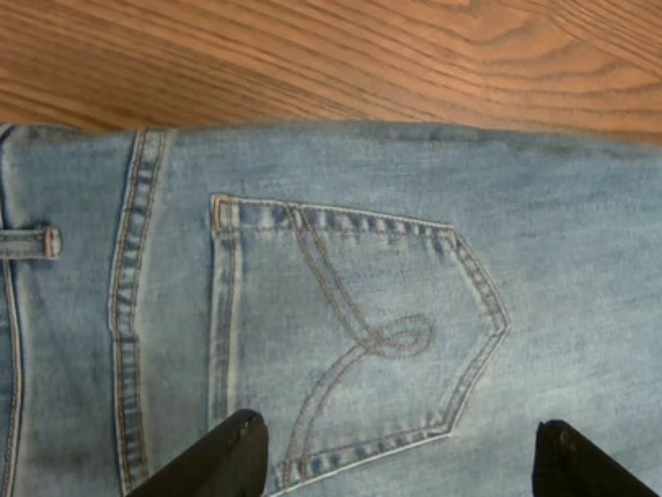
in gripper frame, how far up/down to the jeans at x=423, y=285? Down 6.5 cm.
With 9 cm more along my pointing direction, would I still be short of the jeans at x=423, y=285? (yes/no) Yes.
